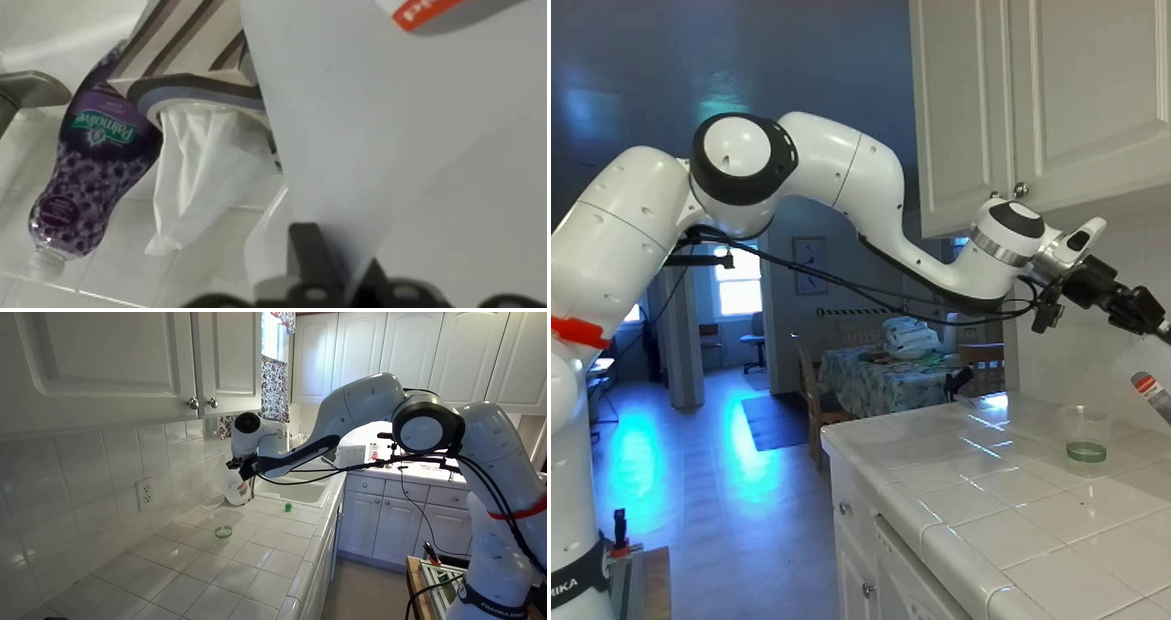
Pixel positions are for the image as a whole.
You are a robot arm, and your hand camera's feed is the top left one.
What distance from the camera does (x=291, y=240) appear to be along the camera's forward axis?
6.23 inches

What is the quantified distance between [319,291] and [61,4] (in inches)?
24.40

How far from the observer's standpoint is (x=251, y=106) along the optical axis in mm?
364

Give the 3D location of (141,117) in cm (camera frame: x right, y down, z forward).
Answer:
(-11.5, -3.1, 54.5)

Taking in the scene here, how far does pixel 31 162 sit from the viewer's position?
81.9 cm

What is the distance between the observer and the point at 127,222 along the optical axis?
65.6 centimetres

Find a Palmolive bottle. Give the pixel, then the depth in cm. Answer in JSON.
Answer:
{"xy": [98, 137], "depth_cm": 55.4}

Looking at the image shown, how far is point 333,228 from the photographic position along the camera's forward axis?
0.513 feet

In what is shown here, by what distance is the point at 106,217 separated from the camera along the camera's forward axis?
55.7cm

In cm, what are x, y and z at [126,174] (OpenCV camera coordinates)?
(-13.2, 1.8, 55.6)

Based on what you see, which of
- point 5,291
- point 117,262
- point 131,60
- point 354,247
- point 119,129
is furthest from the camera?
point 5,291

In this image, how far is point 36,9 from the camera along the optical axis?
0.703m

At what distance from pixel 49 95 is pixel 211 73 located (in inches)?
17.28

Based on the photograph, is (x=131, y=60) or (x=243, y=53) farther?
(x=131, y=60)

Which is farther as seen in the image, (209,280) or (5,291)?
(5,291)

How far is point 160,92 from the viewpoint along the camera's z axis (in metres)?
0.393

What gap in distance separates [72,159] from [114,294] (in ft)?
0.522

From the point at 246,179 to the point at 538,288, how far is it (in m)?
0.225
